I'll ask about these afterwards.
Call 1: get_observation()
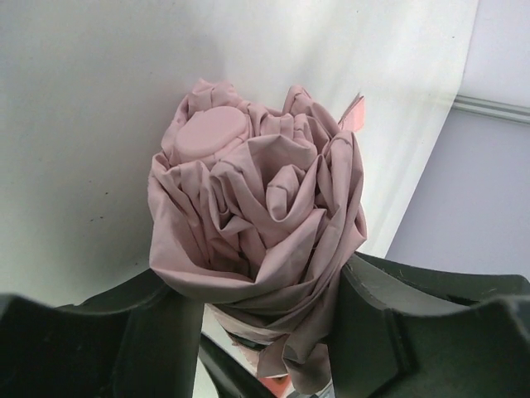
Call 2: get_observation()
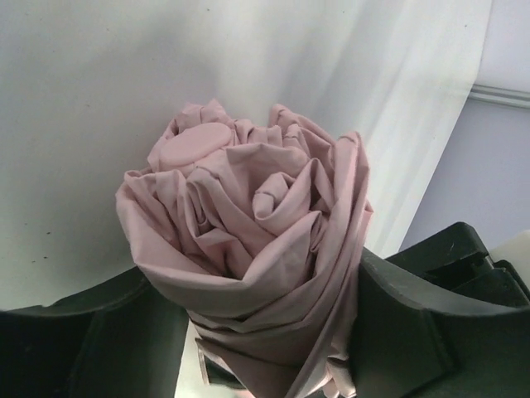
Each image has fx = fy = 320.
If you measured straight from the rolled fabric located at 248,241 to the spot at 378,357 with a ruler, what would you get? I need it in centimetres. Looks like 4.8 cm.
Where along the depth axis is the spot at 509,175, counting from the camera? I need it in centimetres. Looks like 72.9 cm.
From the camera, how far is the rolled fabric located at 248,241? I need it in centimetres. Around 8.9 cm.
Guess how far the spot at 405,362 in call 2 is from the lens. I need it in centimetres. Approximately 7.1 cm.
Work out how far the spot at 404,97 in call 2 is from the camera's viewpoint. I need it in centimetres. I'd say 33.4 cm.
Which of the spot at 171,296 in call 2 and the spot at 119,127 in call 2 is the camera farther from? The spot at 119,127 in call 2 is the farther one.
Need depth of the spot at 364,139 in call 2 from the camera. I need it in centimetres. About 28.4 cm from the camera.
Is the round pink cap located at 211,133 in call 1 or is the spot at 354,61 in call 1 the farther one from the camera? The spot at 354,61 in call 1, it's more distant.
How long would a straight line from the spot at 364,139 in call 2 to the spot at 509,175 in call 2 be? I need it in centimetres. It comes to 64.3 cm.
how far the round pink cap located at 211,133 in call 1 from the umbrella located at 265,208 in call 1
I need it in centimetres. Estimated: 2.9 cm.
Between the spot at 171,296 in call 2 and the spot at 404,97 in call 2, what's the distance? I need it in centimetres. It's about 33.0 cm.
